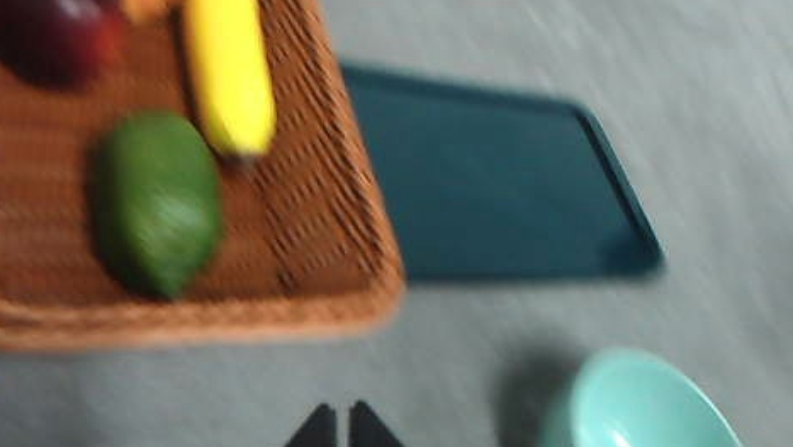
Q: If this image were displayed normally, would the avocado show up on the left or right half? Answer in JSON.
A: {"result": "left"}
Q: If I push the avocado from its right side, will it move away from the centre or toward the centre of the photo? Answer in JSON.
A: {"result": "away from the centre"}
